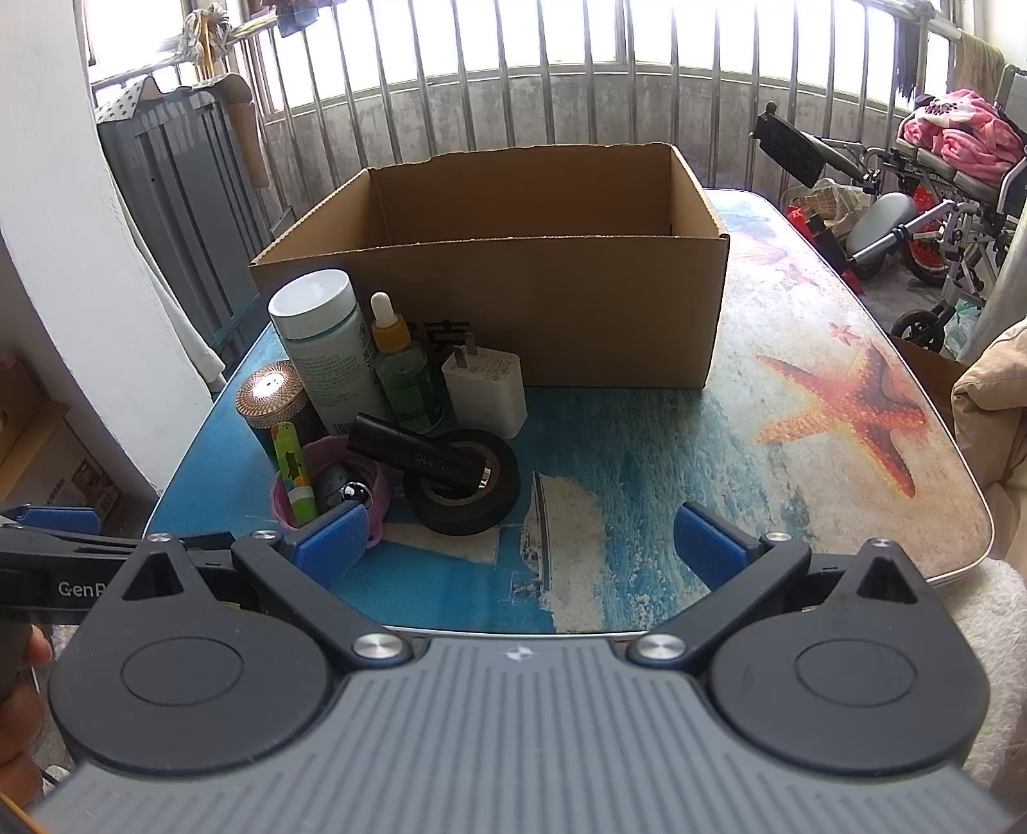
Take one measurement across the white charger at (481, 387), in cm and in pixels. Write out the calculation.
True size ≈ 4.9 cm
Edge pixels: (448, 392), (521, 382)
Apparent size = √((521 − 448)² + (392 − 382)²) = 74 px
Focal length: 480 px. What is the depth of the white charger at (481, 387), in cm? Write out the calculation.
Distance = focal length × true size ÷ apparent size = 480 × 4.9 ÷ 74 = 31.8 cm
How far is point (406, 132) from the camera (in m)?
1.65
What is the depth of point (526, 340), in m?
0.32
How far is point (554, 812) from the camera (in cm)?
3.3
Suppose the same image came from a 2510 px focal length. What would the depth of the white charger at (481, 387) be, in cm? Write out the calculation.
Distance = focal length × true size ÷ apparent size = 2510 × 4.9 ÷ 74 = 166.2 cm
